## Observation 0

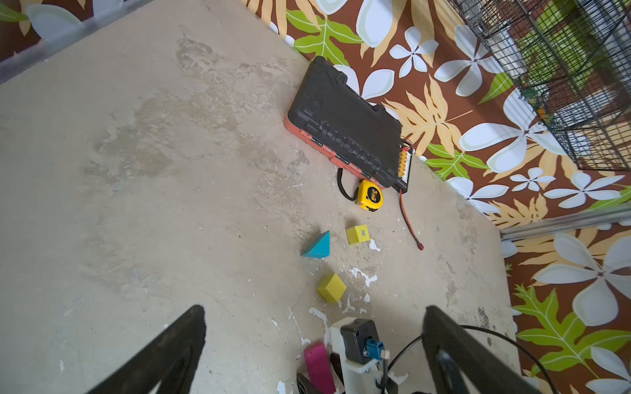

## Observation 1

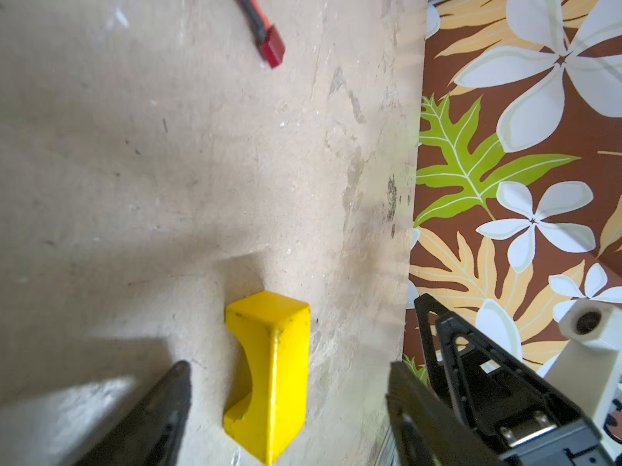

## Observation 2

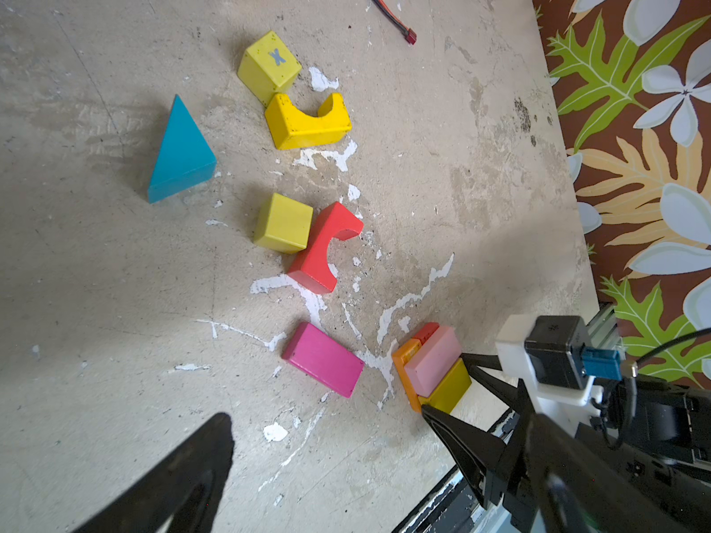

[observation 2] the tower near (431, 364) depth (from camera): 10.5 inches
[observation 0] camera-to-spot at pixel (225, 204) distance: 13.1 inches
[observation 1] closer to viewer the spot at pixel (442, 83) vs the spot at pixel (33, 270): the spot at pixel (33, 270)
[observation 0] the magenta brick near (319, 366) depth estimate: 12.3 inches
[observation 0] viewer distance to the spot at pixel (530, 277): 28.2 inches
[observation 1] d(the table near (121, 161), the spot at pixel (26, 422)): 2.7 inches
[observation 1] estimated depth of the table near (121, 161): 2.9 inches
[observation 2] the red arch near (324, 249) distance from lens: 8.7 inches
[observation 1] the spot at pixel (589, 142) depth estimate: 16.7 inches
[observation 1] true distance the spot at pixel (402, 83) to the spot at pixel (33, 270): 15.3 inches
